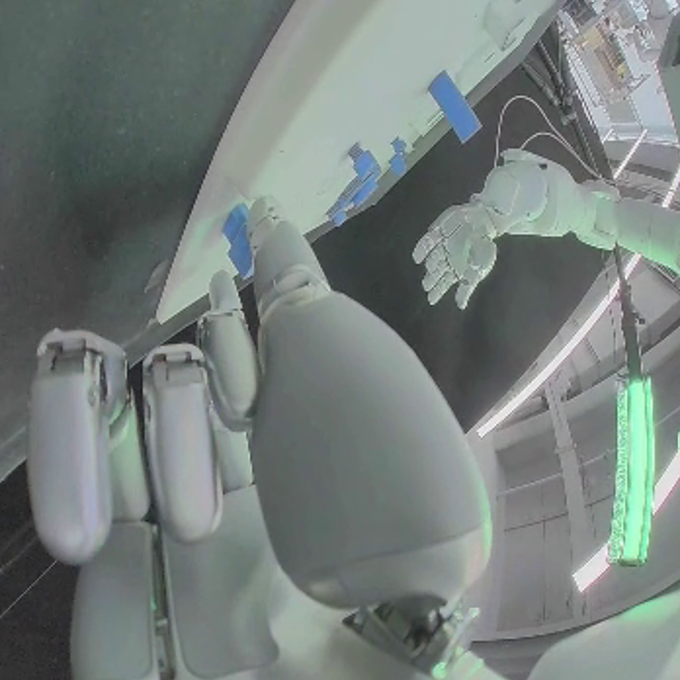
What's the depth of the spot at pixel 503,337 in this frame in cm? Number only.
125.4

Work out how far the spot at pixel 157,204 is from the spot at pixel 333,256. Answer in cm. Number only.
107.8

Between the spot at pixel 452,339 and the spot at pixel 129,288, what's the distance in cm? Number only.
133.8

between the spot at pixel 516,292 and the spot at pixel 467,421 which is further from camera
spot at pixel 467,421

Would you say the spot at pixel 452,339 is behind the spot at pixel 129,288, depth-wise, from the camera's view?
yes

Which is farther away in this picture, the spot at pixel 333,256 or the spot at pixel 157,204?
spot at pixel 333,256

